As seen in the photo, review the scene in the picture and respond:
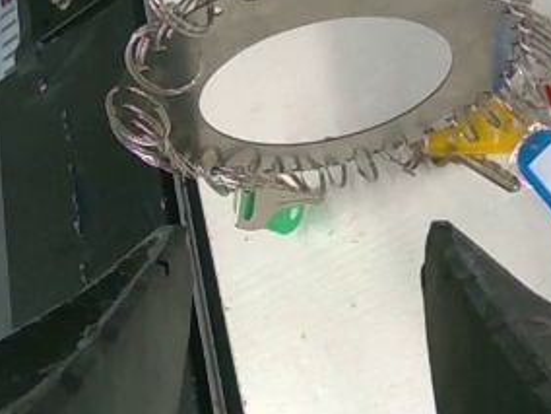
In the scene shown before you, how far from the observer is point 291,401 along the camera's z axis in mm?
381

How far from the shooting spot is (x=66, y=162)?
19.78 inches

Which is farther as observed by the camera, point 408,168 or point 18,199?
point 18,199

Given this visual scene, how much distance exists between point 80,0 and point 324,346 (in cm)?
27.4

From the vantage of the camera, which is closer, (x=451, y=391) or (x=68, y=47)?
(x=451, y=391)

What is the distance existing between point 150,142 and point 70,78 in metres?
0.278

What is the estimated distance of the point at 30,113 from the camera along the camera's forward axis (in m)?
0.532

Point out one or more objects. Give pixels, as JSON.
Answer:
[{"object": "keyring", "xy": [476, 69]}]

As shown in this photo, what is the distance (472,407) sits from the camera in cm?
10.5

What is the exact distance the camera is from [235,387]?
0.402m

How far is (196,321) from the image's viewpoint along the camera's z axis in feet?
1.390

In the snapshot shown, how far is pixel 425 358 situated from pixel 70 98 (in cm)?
28.0

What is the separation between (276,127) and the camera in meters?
0.412

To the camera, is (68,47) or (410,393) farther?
(68,47)

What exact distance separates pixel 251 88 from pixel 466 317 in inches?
13.04

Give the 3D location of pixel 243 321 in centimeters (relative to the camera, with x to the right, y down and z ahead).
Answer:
(-1.5, 5.4, 40.5)

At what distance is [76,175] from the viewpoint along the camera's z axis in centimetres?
49.6

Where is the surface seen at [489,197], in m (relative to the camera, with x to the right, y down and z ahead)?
(0.088, -0.004, 0.340)
